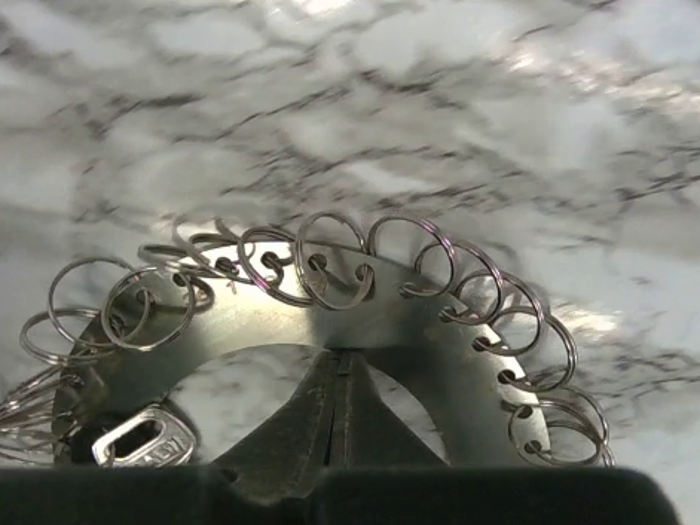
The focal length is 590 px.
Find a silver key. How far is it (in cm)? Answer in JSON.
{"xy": [171, 446], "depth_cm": 16.2}
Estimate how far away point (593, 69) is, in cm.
12.3
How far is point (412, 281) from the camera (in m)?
0.139
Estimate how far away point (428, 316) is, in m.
0.142
